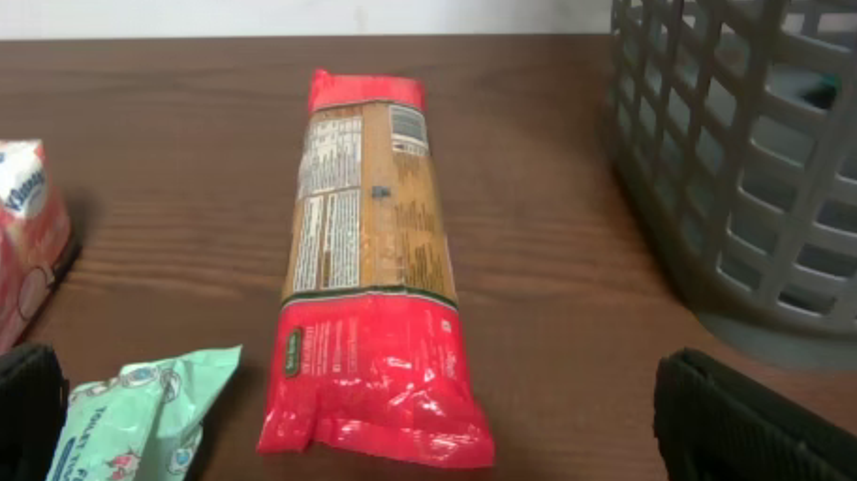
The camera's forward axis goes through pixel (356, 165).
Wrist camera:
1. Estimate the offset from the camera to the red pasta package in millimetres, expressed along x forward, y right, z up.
244, 6, -93
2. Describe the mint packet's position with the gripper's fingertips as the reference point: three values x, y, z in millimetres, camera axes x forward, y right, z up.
121, -79, -57
